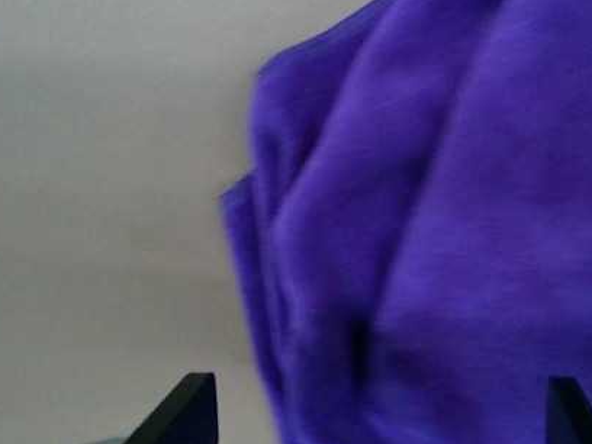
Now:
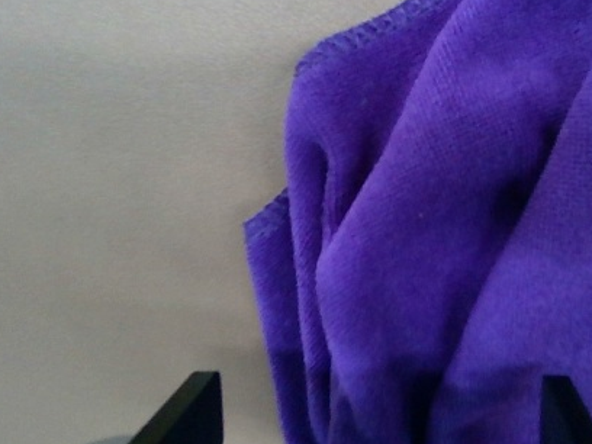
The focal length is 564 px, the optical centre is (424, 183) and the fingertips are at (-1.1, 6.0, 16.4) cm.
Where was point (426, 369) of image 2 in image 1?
[362, 306]
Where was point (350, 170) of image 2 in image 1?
[298, 152]
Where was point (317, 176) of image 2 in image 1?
[272, 158]
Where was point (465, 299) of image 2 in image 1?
[388, 250]
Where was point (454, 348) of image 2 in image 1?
[383, 289]
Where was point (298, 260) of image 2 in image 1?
[260, 224]
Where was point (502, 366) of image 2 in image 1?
[421, 301]
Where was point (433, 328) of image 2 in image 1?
[365, 273]
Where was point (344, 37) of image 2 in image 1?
[293, 51]
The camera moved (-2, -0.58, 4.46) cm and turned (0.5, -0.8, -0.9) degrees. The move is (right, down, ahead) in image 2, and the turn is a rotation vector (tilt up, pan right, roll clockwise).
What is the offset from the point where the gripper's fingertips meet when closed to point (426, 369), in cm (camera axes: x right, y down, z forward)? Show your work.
In image 1: (362, 306)
Lens distortion: small
With the camera's turn undone = (362, 306) rotated by (-0.5, 0.8, 0.9) degrees = (368, 310)
Disparity in y = 310 − 369 = -59 px
Pixels from centre = 310 − 183 = 127 px
Depth = (focal length × move down − pixels from centre × move ahead) / disparity = (564 × (-0.58) − 127 × 4.46) / (-59) = (-327.12 − 566.42) / (-59) = -893.54 / (-59) = 15.1 cm
Right of the camera = (x − centre x) × depth / focal length = (426 − 424) × 15.1 / 564 = 0.1 cm
Down from the camera = (y − centre y) × depth / focal length = (369 − 183) × 15.1 / 564 = 5.0 cm
Offset = (right, down, depth) − fingertips = (0.1, 5.0, 15.1) − (-1.1, 6.0, 16.4) = (1.2, -1.0, -1.3) cm
Would the fingertips close on that exact spot? maybe
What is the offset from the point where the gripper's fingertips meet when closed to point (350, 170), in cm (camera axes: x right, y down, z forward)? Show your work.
In image 1: (298, 152)
Lens distortion: small
With the camera's turn undone = (298, 152) rotated by (-0.5, 0.8, 0.9) degrees = (307, 155)
Disparity in x = 307 − 350 = -43 px
Pixels from centre = 307 − 424 = -117 px
Depth = (focal length × move right − pixels from centre × move ahead) / disparity = (564 × (-2) − (-117) × 4.46) / (-43) = (-1128 − (-521.82)) / (-43) = -606.18 / (-43) = 14.1 cm
Right of the camera = (x − centre x) × depth / focal length = (350 − 424) × 14.1 / 564 = -1.8 cm
Down from the camera = (y − centre y) × depth / focal length = (170 − 183) × 14.1 / 564 = -0.3 cm
Offset = (right, down, depth) − fingertips = (-1.8, -0.3, 14.1) − (-1.1, 6.0, 16.4) = (-0.7, -6.3, -2.3) cm
Would the fingertips close on that exact spot? no
